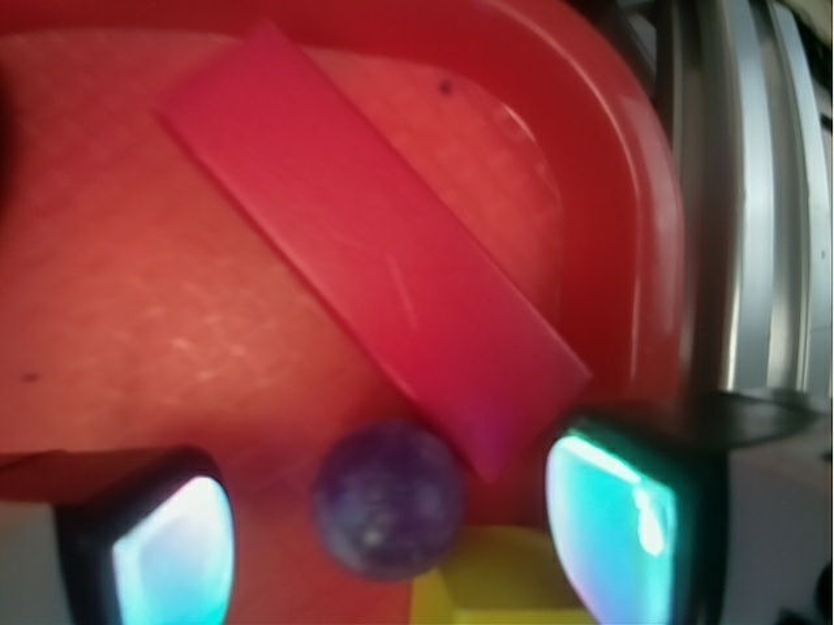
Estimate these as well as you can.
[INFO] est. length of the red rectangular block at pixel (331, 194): 9.2 centimetres
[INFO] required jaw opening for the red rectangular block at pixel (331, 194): 2.8 centimetres
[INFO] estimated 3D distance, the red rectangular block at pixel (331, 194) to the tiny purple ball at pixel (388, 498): 5.2 centimetres
